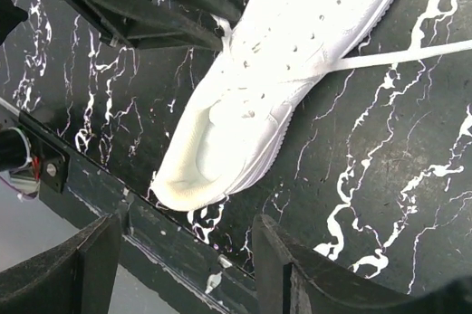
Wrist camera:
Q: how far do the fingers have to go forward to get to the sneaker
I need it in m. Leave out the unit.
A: 0.171
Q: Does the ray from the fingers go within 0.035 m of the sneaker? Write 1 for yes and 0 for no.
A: 0
